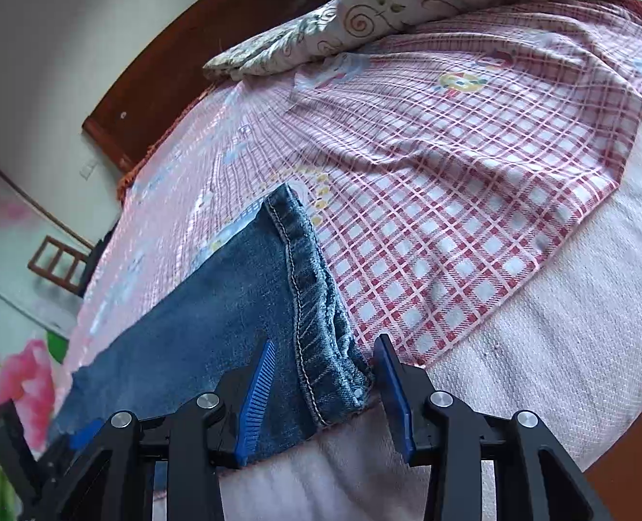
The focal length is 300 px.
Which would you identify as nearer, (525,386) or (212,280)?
(525,386)

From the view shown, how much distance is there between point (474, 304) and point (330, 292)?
0.230ft

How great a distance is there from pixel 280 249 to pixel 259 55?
0.958 metres

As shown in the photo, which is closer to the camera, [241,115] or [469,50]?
[469,50]

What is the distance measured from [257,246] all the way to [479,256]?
0.502 ft

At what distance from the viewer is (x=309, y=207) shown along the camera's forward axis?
0.213m

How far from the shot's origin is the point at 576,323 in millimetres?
82

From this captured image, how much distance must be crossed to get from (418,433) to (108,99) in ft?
7.350

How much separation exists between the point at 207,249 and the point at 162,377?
5.27 inches

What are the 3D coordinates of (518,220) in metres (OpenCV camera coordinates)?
(0.090, -0.019, 0.114)

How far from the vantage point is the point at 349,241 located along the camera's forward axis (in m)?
0.170

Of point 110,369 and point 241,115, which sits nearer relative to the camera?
point 110,369

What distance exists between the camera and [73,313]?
141.2 cm

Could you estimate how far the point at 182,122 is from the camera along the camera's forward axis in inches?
48.11

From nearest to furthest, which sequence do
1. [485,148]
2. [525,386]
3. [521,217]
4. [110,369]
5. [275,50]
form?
[525,386] < [521,217] < [485,148] < [110,369] < [275,50]

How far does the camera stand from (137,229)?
2.138 ft

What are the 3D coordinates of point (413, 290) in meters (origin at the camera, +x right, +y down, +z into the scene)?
(0.042, 0.014, 0.132)

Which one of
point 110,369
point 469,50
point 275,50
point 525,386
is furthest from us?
point 275,50

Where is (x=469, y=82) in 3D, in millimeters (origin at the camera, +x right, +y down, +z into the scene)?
(115, -141, 182)

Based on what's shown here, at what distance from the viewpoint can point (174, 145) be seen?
1.112 metres

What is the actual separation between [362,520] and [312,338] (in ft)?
0.294

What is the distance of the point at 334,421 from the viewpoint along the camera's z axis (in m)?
0.117

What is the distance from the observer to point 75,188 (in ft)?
5.350
